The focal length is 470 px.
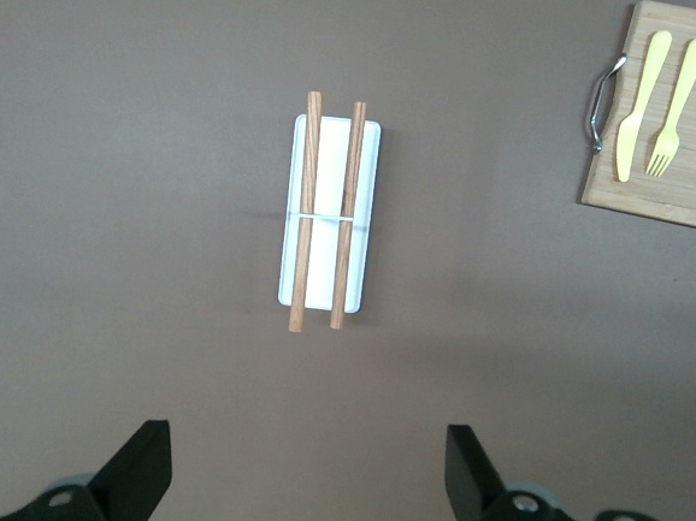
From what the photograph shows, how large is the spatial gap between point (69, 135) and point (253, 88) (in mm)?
246

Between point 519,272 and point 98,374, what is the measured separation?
57.9cm

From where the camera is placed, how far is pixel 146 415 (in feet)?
2.057

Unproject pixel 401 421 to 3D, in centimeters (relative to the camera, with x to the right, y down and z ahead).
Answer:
(7.2, 21.7, 62.3)

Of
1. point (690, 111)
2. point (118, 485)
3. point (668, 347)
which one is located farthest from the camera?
point (668, 347)

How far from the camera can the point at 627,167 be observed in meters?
0.568

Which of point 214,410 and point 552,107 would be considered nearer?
point 552,107

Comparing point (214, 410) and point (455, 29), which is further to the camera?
point (214, 410)

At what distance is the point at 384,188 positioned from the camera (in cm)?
59.3

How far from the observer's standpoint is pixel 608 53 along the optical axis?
0.574m

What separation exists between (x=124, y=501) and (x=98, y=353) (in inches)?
22.77

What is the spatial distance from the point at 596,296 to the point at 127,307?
2.017ft

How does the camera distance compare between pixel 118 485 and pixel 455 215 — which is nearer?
pixel 118 485

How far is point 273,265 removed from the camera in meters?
0.605

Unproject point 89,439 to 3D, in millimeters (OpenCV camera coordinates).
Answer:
(-360, 251, 632)

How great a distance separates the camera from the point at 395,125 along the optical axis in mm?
586

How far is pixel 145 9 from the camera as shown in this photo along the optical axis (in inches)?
22.65

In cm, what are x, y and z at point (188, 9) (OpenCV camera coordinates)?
(-19.6, -30.9, 57.5)

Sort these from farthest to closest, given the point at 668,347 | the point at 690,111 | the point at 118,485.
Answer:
the point at 668,347, the point at 690,111, the point at 118,485

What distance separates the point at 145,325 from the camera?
61.5cm

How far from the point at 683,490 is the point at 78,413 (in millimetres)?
831

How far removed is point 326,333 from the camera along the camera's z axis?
613mm

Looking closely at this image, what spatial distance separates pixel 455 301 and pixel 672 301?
10.92 inches
